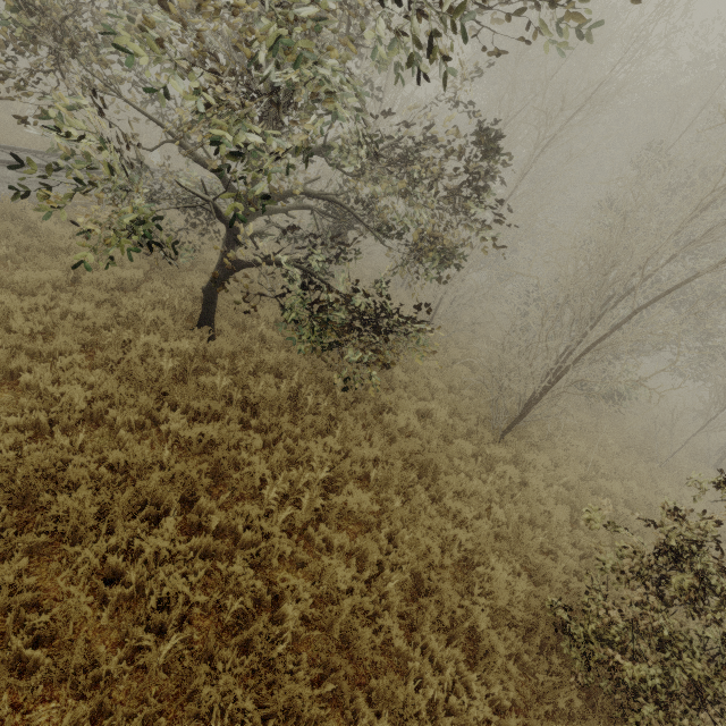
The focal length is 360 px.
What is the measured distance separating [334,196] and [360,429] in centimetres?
496

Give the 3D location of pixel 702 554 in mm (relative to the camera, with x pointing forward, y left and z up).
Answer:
(3836, -3590, -2020)

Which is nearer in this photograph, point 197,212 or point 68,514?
point 68,514

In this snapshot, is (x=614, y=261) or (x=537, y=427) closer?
(x=614, y=261)

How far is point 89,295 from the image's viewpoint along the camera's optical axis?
309 inches

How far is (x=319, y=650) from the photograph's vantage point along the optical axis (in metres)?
4.36

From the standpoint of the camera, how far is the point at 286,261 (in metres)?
7.70

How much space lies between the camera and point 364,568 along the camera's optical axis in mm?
5500

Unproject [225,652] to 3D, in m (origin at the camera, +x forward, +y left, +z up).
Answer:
(3.68, 1.40, -2.94)

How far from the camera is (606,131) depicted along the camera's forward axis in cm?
2095

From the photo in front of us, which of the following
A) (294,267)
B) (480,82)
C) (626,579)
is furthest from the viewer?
(480,82)

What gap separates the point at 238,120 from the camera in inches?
143

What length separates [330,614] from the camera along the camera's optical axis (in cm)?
452

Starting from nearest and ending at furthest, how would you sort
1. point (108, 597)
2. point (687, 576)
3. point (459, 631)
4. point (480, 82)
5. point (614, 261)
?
point (687, 576)
point (108, 597)
point (459, 631)
point (614, 261)
point (480, 82)

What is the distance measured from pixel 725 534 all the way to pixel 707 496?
2.09m

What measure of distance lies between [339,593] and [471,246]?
6.14m

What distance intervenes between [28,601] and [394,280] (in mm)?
19387

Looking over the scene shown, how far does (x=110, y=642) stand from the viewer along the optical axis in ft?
12.2

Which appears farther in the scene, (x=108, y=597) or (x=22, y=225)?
(x=22, y=225)

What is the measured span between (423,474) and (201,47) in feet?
25.2

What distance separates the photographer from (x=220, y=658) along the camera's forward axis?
12.3ft

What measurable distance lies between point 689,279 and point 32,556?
413 inches

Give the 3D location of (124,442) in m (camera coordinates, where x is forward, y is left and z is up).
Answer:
(5.48, 3.61, -1.21)
